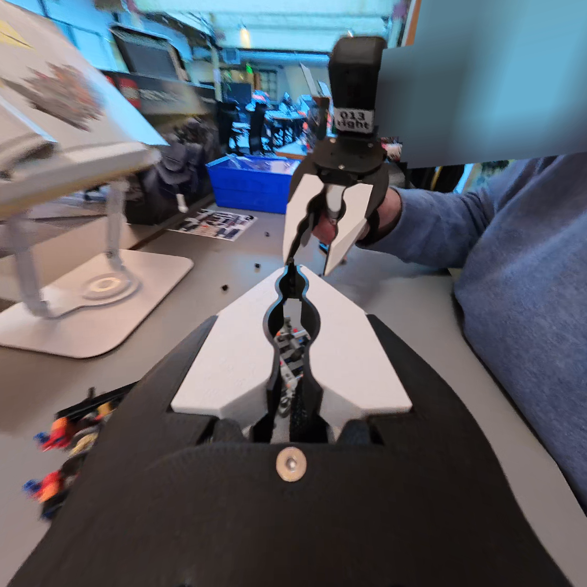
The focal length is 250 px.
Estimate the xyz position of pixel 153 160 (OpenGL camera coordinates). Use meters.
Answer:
(-0.206, 0.197, -0.364)

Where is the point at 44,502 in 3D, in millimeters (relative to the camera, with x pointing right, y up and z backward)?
(-153, -129, -151)

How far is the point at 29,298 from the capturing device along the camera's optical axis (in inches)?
10.78

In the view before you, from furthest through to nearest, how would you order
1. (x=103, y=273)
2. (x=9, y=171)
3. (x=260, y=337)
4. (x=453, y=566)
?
(x=103, y=273)
(x=9, y=171)
(x=260, y=337)
(x=453, y=566)

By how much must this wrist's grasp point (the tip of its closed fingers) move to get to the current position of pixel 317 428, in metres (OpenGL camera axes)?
(0.021, -0.134, -0.065)

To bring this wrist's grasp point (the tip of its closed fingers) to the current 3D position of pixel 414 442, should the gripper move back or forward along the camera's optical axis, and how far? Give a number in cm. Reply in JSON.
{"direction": "back", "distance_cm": 9.5}

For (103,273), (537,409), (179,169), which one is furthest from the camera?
(179,169)

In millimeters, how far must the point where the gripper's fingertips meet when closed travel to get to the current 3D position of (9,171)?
225

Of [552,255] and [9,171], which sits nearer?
[9,171]

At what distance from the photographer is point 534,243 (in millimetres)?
268

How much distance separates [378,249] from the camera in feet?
1.255

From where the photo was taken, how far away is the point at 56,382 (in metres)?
0.241

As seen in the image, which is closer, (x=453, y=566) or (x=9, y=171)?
(x=453, y=566)

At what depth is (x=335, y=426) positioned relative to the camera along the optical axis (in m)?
0.073

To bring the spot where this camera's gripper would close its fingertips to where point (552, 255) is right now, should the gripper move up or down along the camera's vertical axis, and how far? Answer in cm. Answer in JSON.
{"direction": "up", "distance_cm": 2.2}

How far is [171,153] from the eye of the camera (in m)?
0.560

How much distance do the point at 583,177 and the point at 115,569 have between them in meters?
0.407

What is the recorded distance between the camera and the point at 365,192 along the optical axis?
0.235 metres

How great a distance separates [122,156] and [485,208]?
50.3 cm

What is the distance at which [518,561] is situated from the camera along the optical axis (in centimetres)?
4.0

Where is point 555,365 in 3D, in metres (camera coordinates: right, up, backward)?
(0.231, -0.064, -0.216)

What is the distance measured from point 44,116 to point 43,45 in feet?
0.500

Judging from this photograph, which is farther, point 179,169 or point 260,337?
point 179,169

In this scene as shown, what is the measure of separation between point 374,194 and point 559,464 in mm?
282

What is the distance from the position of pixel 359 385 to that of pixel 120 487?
0.058 meters

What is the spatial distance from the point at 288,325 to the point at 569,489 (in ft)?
0.923

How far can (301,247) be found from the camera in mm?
509
